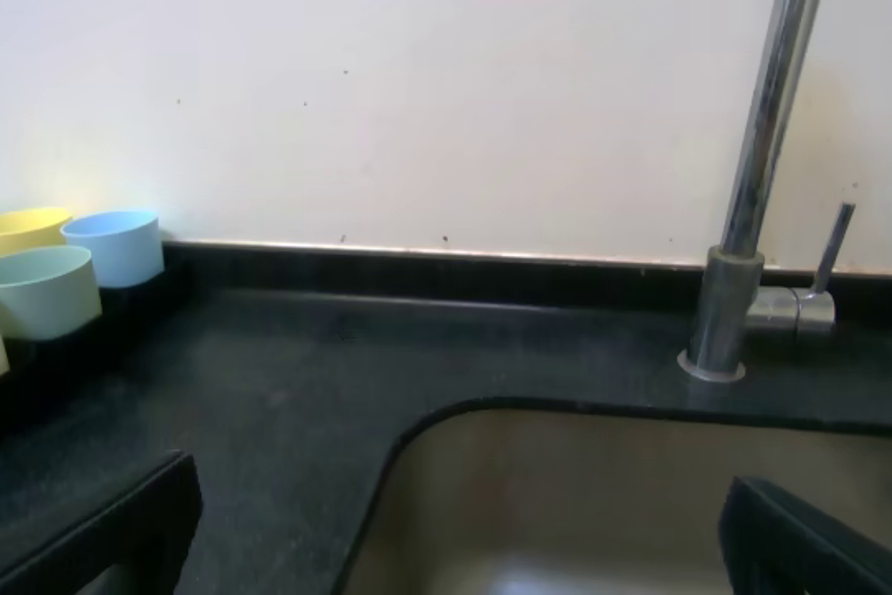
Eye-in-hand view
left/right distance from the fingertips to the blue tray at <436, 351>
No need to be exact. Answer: Not in view
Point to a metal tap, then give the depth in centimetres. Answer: <745, 215>, 36 cm
